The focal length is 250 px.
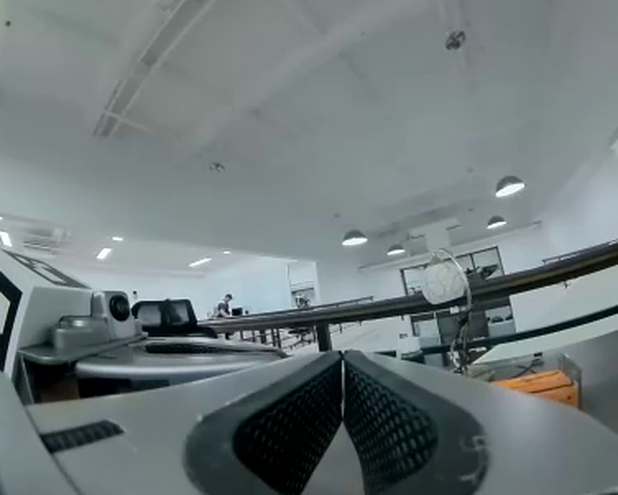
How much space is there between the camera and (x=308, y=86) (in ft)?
8.784

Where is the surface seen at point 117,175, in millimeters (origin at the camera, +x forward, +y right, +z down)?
(3320, -2946, -1056)

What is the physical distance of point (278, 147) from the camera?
3.669m

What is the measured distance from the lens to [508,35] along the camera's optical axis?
69.02 inches

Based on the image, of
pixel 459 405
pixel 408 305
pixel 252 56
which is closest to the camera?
pixel 459 405

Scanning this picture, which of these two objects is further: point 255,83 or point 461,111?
point 461,111

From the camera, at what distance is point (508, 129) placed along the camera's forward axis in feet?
10.373

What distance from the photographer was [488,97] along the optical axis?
2.691 meters

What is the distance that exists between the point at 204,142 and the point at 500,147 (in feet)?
16.493

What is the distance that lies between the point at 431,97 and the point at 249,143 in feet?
8.888

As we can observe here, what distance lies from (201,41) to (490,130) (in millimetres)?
4345

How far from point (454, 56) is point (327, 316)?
3.231 metres

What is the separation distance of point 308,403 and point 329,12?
9.412ft

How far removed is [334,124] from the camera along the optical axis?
10.857 feet

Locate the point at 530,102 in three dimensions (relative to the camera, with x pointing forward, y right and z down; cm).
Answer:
(259.1, 335.3, -226.6)

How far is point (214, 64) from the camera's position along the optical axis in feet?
7.407

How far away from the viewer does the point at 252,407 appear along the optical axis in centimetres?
6.8

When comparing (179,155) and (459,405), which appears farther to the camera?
(179,155)

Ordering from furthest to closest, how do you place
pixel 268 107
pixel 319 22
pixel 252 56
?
pixel 268 107
pixel 252 56
pixel 319 22

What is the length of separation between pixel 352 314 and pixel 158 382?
41.27 inches

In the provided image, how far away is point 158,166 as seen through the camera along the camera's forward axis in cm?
343.6

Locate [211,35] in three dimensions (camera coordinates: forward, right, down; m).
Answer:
(1.922, -1.018, -2.018)
